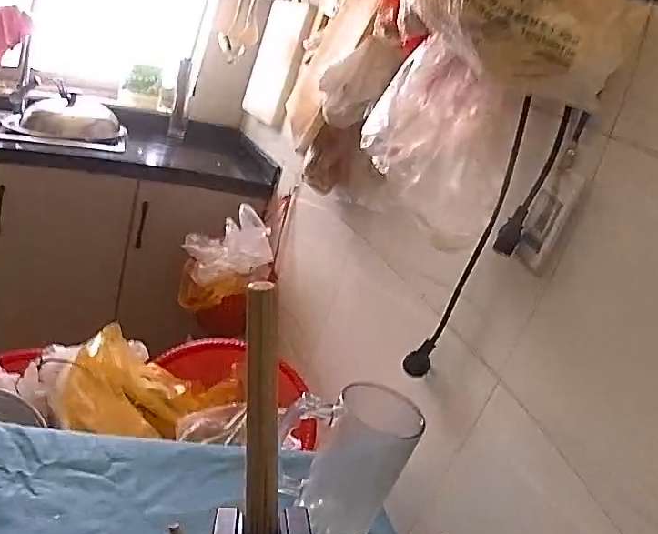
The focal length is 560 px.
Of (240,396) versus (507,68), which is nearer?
(507,68)

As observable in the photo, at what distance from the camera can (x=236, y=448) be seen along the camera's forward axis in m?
0.577

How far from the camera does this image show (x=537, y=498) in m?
0.518

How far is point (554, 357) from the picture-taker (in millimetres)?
545

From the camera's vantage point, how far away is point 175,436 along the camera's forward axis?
2.693ft

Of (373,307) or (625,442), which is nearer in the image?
(625,442)

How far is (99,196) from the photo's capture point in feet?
4.265

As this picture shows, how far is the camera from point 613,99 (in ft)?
1.696

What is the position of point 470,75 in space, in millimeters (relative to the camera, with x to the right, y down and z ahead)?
(171, -234, 635)

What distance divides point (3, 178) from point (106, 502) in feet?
3.447

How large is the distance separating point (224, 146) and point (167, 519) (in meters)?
1.416

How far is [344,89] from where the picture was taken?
897 millimetres

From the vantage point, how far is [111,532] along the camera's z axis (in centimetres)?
41.3

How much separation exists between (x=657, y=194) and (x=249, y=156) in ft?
4.413

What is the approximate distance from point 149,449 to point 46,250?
0.966 metres

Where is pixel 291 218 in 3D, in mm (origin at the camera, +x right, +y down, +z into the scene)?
(-84, -112, 1289)

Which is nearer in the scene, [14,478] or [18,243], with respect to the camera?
[14,478]

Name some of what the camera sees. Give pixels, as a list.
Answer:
- clear mug (361, 468)
